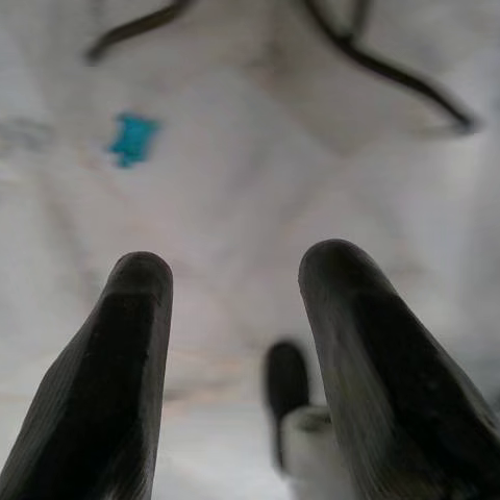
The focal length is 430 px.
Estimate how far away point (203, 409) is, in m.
0.639
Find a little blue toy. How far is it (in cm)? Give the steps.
Position in the image: (131, 146)
Opposite edges: (124, 168), (139, 116)
Size in the image = √((139 − 124)² + (168 − 116)²) = 54 px
True size ≈ 9.2 cm
Distance from the camera = focal length × true size ÷ size in the image = 430 × 9.2 ÷ 54 = 73.3 cm
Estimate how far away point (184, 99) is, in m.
0.733
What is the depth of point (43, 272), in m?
0.738
